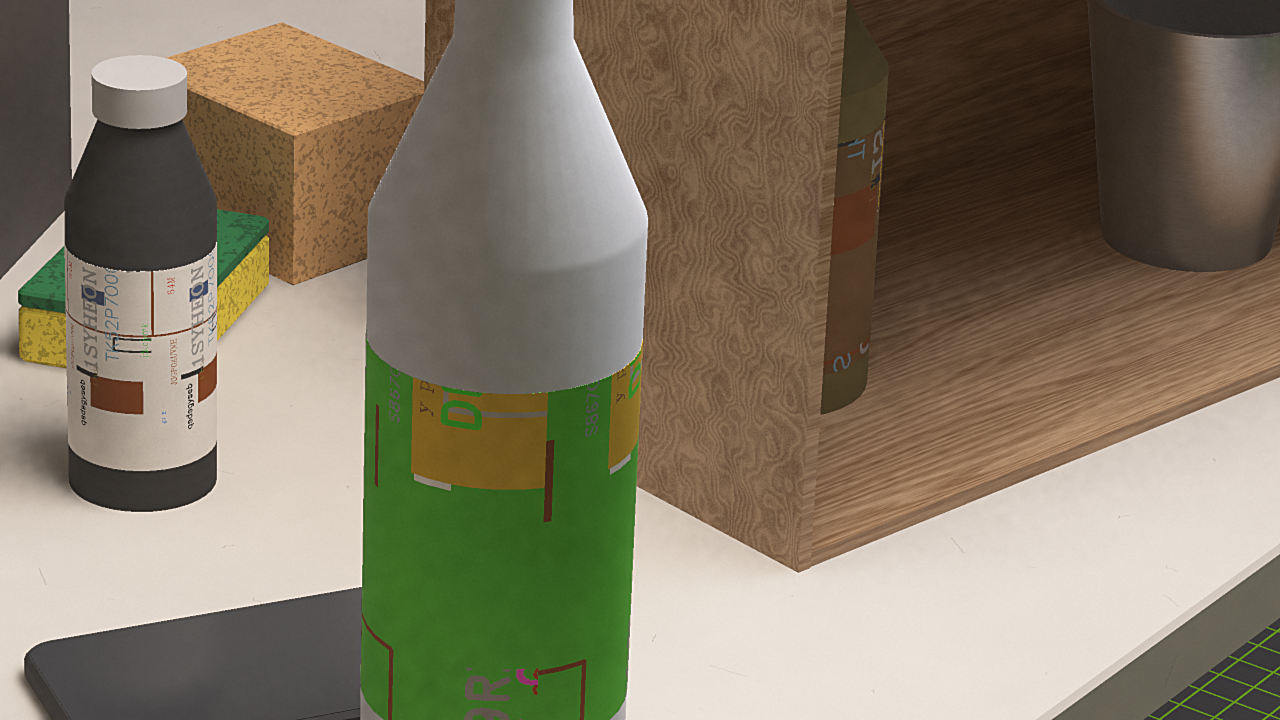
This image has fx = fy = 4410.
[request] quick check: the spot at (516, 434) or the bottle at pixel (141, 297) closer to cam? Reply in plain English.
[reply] Should be the spot at (516, 434).
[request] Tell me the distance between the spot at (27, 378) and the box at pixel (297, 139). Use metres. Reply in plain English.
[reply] Best guess: 0.13 m.
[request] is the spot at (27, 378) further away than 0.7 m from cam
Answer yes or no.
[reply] Yes
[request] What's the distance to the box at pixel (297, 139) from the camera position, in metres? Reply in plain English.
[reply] 1.57 m, roughly.
